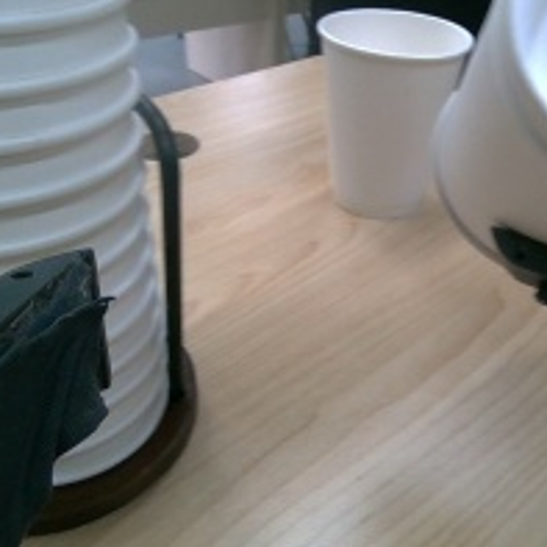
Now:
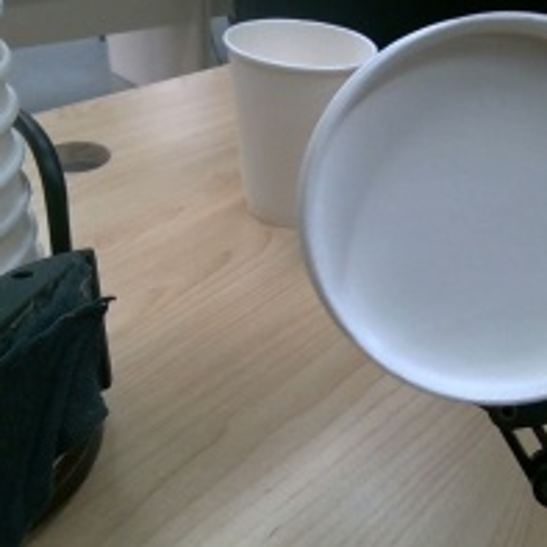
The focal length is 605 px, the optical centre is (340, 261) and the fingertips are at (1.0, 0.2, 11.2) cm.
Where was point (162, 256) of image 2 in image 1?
[251, 243]
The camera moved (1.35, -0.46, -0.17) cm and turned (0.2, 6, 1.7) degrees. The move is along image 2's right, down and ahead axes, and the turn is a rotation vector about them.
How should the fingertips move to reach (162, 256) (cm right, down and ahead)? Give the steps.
Same point in image 1: (251, 243)
Lens distortion: small
Corrected for the turn = (251, 243) rotated by (-0.2, -6, -1.7) degrees = (185, 248)
Disparity in x = 185 - 162 = 23 px
Pixels from centre = 185 - 340 = -155 px
Depth = (focal length * move right - pixels from centre * move ahead) / disparity = (605 * 1.35 - (-155) * (-0.17)) / 23 = (816.75 - 26.35) / 23 = 790.4 / 23 = 34.4 cm
Right of the camera = (x - centre x) * depth / focal length = (162 - 340) * 34.4 / 605 = -10.1 cm
Down from the camera = (y - centre y) * depth / focal length = (256 - 261) * 34.4 / 605 = -0.3 cm
Offset = (right, down, depth) - fingertips = (-10.1, -0.3, 34.4) - (1.0, 0.2, 11.2) = (-11.1, -0.5, 23.2) cm
Is that point where the fingertips would close? no
